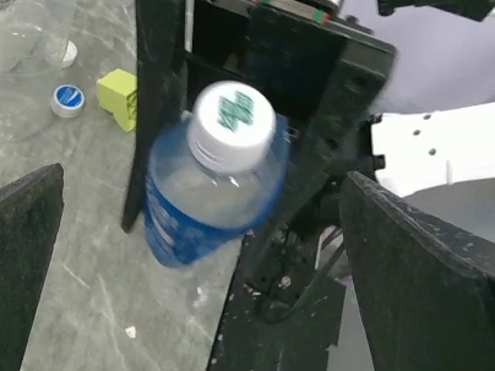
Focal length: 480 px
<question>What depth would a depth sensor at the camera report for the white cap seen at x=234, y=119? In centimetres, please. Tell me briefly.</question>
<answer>Depth: 17.6 cm.</answer>
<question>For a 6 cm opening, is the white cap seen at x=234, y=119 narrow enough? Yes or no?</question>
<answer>yes</answer>
